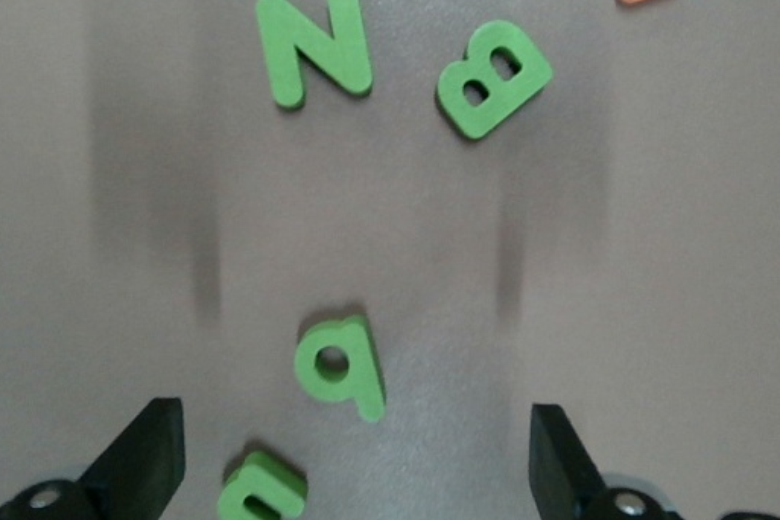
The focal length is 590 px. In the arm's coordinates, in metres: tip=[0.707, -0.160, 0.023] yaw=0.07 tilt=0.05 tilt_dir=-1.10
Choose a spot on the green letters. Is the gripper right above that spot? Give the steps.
Green letters: at (341, 362)
Spot straight below the gripper: (361, 401)
Gap right in the picture ≈ -0.006 m
Gap up in the picture ≈ 0.010 m
Picture right, in the arm's axes = (cos(yaw), sin(yaw)) = (cos(0.07), sin(0.07)) = (0.998, 0.070)
Picture up, in the arm's axes = (-sin(yaw), cos(yaw)) = (-0.070, 0.998)
Move = gap right × picture right + gap up × picture up = -0.006 × (0.998, 0.070) + 0.010 × (-0.070, 0.998) = (-0.007, 0.010) m
Goal = tip + move = (0.707, -0.160) + (-0.007, 0.010) = (0.700, -0.150) m
Length of the move = √((-0.007)² + 0.010²) = 0.012 m
Lined up (within 0.02 m)? 0.012 < 0.02, so yes
